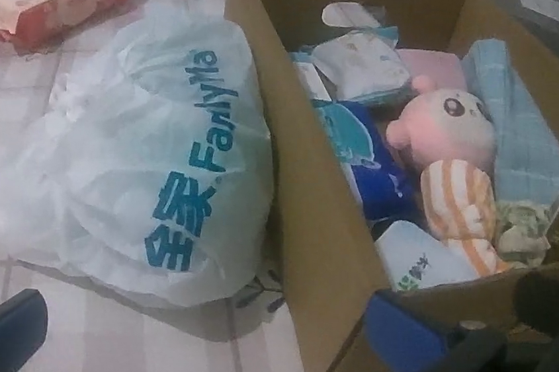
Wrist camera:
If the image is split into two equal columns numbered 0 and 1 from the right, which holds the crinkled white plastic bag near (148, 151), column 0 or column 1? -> column 1
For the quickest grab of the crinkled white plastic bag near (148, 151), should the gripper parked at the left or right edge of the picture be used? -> left
